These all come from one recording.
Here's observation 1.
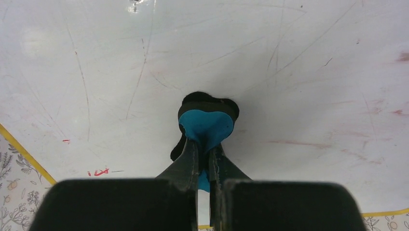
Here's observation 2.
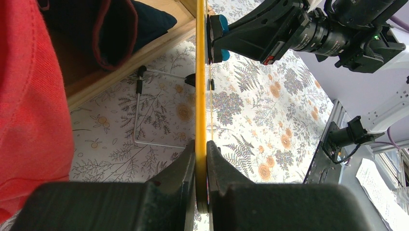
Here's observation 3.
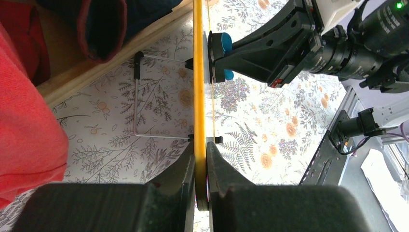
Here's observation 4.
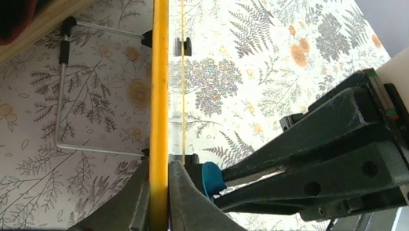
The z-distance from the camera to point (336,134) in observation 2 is 72.9 centimeters.
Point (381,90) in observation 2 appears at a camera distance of 86.7 centimeters.
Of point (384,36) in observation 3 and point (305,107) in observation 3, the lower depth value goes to point (384,36) in observation 3.
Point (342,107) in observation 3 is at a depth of 80.6 centimeters.
